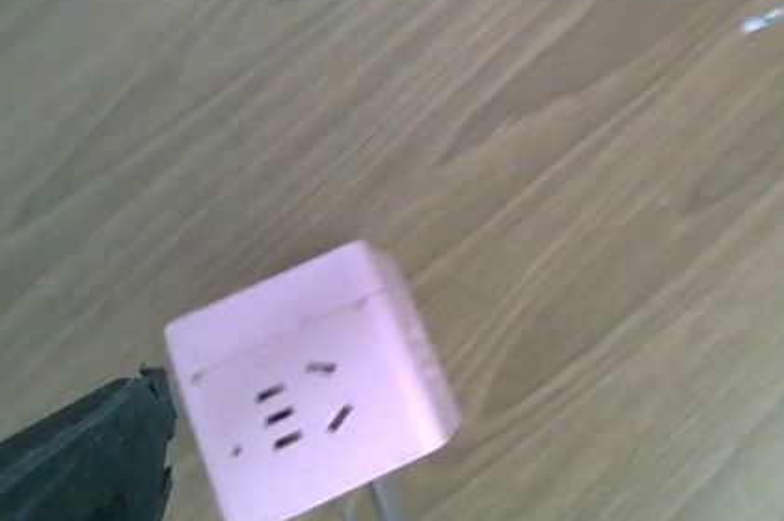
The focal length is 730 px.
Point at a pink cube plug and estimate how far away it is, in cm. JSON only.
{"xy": [308, 386], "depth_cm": 18.8}
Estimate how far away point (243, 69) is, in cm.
27.4
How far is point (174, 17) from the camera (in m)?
0.280
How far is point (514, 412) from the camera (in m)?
0.242
